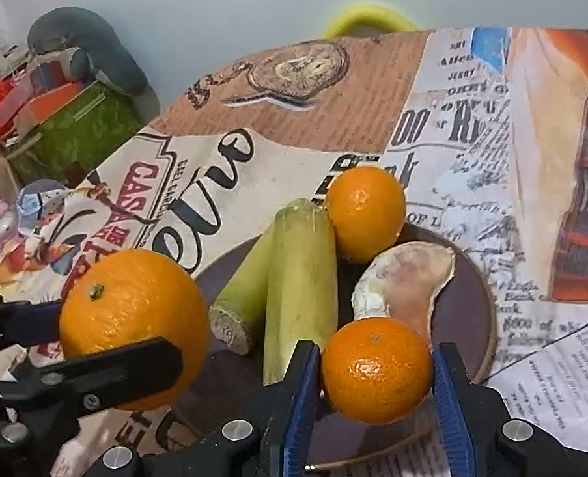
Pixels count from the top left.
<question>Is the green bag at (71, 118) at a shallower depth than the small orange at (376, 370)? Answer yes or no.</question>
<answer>No.</answer>
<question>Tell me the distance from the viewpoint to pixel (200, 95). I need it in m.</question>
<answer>Approximately 0.505 m.</answer>
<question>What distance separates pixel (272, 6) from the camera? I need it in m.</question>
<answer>That's 1.152 m.</answer>
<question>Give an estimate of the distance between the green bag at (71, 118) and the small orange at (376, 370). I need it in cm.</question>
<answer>roughly 154.0 cm</answer>
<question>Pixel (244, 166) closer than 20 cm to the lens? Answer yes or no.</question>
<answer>No.</answer>
